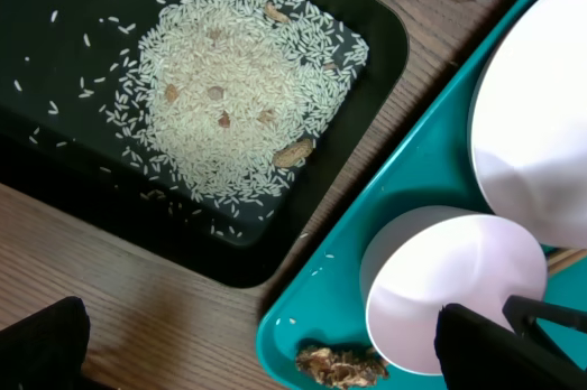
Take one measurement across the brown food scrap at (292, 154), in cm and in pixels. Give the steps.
Real size ≈ 2.8 cm
Opposite edges: (275, 164), (312, 144)
Size in pixels = √((312 − 275)² + (164 − 144)²) = 42 px
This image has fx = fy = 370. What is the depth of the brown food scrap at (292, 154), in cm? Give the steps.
Depth = focal length × real size / size in pixels = 370 × 2.8 / 42 = 24.7 cm
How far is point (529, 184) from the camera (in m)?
0.26
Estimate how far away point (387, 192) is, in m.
0.26
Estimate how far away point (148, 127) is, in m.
0.24
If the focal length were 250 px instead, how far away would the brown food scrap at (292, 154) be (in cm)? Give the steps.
Depth = focal length × real size / size in pixels = 250 × 2.8 / 42 = 16.7 cm
